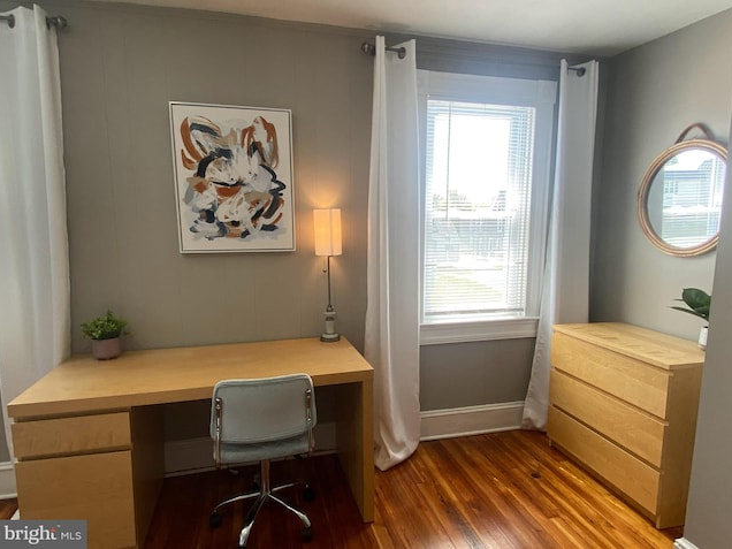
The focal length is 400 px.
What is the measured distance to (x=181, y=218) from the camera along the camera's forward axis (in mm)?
2234

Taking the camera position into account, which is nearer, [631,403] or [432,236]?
[631,403]

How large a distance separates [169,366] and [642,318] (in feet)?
9.49

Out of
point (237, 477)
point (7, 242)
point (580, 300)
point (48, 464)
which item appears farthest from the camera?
point (580, 300)

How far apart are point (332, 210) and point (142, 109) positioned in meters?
1.15

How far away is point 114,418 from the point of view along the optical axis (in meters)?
1.67

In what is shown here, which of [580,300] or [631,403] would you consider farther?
[580,300]

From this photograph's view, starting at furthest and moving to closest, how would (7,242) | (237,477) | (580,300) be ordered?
1. (580,300)
2. (237,477)
3. (7,242)

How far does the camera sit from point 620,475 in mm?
2146

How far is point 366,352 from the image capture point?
8.17ft

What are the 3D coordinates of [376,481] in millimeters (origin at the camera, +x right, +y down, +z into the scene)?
(65, 1227, 2356)

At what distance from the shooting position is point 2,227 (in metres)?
2.01

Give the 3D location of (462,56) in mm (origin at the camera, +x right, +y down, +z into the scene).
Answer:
(620, -1404, 2564)

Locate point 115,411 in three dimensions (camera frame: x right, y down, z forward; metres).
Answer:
(-1.06, 0.58, 1.68)

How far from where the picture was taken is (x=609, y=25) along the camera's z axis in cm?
234

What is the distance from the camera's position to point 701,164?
225 cm

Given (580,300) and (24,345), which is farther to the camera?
(580,300)

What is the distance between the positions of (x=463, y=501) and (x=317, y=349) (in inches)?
45.3

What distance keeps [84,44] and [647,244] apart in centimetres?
348

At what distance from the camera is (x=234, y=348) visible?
7.54 feet

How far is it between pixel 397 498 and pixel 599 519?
3.38 ft

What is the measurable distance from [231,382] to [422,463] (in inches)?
58.2

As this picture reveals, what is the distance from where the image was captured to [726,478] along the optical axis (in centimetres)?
155
